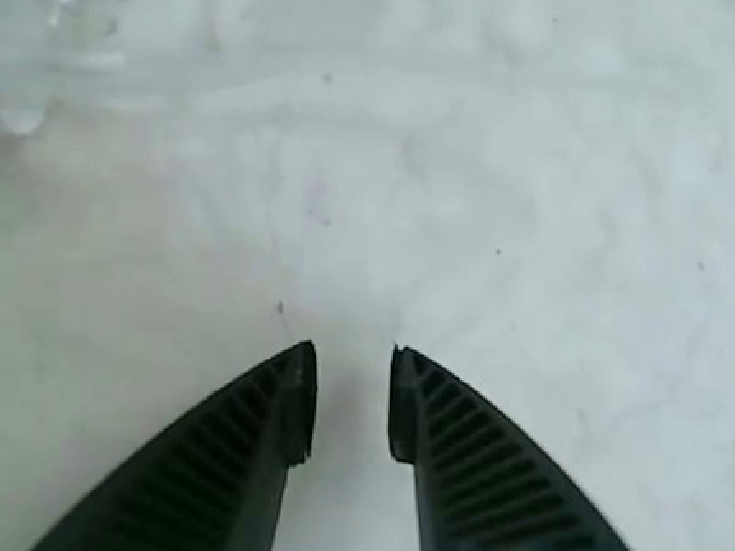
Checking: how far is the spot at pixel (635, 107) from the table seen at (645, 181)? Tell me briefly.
Straight-line distance, the spot at pixel (635, 107) to the table seen at (645, 181): 1.7 cm.

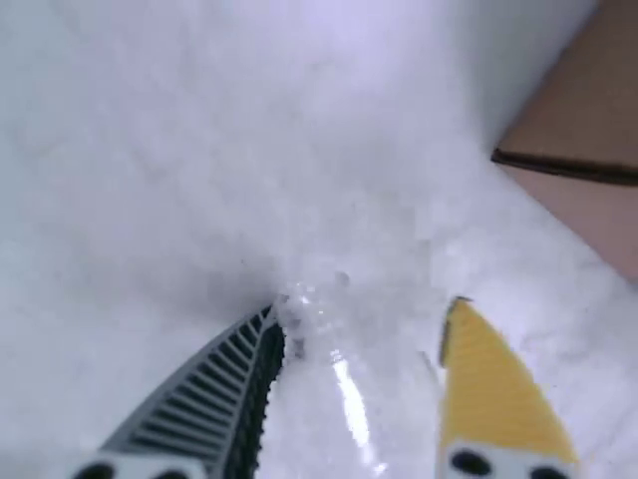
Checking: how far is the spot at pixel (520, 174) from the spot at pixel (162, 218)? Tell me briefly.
Straight-line distance, the spot at pixel (520, 174) to the spot at pixel (162, 218): 9.6 cm.

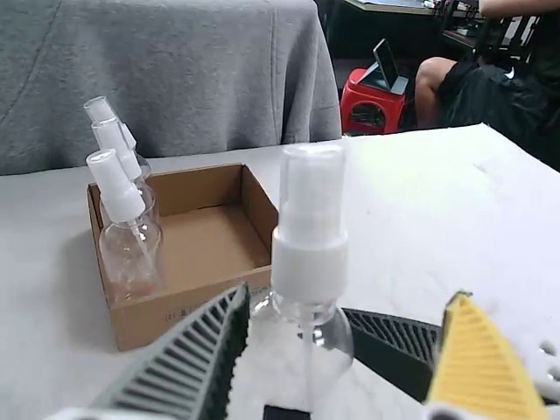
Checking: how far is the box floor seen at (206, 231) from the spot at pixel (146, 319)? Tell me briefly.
Straight-line distance, the box floor seen at (206, 231) to the spot at pixel (146, 319): 15.2 cm.

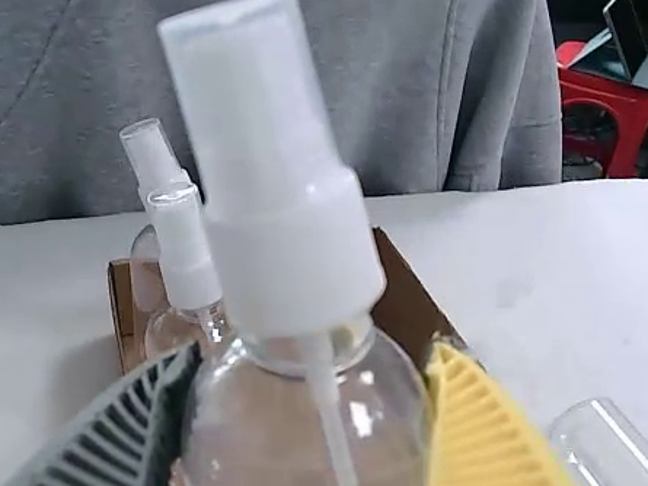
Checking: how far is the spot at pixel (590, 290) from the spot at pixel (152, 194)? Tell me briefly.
Straight-line distance, the spot at pixel (590, 290) to the spot at pixel (152, 194): 31.7 cm.

